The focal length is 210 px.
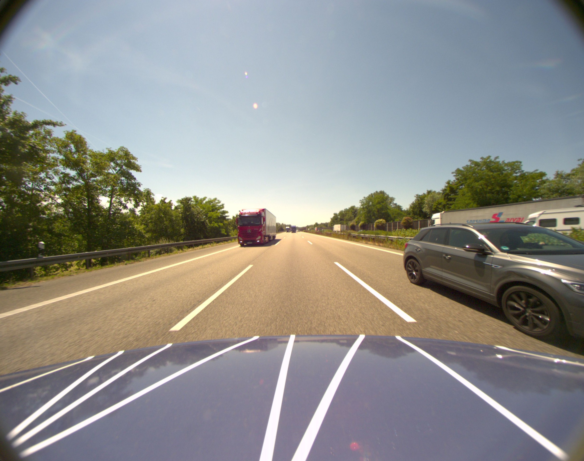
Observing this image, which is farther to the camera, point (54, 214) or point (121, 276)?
point (54, 214)

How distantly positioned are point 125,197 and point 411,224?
54.5 meters

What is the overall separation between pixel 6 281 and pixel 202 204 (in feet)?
92.3

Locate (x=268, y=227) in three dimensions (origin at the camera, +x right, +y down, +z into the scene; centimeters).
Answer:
(-296, -60, 2450)

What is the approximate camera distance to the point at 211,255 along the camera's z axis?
14.2m

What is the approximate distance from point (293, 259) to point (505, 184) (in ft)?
125

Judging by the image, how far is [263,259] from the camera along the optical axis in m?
11.5

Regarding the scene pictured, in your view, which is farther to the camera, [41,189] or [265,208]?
[265,208]

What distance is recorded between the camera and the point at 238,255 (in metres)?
13.7

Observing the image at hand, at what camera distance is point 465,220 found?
24.5 m

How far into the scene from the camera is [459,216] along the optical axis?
83.0 feet

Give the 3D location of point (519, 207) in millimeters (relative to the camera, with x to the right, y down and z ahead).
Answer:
(20613, -2261, 18664)

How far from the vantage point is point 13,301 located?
212 inches

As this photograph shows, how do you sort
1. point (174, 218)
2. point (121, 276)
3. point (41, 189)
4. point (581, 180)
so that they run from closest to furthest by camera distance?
point (121, 276) < point (41, 189) < point (174, 218) < point (581, 180)

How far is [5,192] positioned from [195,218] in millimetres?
18915

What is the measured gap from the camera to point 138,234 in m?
15.8

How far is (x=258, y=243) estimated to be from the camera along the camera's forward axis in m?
20.3

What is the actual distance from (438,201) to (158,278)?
49713 mm

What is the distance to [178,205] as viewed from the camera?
3077 cm

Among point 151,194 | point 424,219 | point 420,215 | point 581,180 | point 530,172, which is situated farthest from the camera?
point 420,215

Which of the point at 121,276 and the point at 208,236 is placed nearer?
the point at 121,276

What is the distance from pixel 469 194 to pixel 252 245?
1410 inches

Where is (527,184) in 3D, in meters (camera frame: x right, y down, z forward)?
(31.13, -6.35, 27.27)
